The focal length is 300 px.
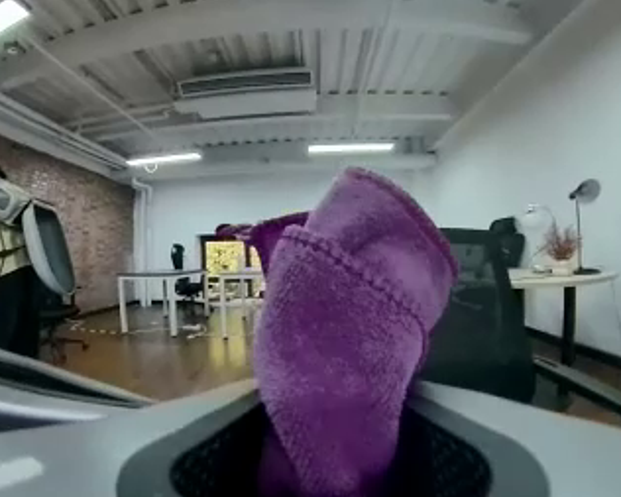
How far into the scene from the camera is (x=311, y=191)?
5.21 meters

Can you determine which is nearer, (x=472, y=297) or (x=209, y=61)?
(x=472, y=297)

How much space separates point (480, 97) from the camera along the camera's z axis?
2.81m

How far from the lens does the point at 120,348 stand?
9.154ft

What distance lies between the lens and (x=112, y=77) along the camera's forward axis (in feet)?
9.05

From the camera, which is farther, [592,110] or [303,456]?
[592,110]

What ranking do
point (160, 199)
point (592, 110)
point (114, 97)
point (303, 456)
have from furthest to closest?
point (160, 199) > point (114, 97) > point (592, 110) > point (303, 456)

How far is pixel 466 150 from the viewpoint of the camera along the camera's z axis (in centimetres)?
347.1

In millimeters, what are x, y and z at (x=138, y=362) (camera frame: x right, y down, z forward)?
(-1569, 1042, 2460)

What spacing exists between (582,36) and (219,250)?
574.6 cm

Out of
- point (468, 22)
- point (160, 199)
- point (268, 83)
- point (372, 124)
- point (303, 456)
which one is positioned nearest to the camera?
point (303, 456)

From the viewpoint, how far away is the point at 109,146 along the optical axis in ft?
13.94

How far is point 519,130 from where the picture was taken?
2373mm

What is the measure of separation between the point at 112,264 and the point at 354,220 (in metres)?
5.85

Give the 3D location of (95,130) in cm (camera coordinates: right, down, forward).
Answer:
(-302.2, -159.6, 351.5)

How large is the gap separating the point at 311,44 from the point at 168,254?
14.270 feet

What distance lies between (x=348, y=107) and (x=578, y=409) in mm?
3724

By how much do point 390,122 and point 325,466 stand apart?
16.178 ft

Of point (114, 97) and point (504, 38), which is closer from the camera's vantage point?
point (504, 38)

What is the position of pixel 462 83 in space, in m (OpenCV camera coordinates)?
(1.881, -2.060, 3.119)

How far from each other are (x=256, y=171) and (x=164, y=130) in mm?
1681

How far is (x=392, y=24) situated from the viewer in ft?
6.12

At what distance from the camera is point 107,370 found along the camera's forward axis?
7.216 feet
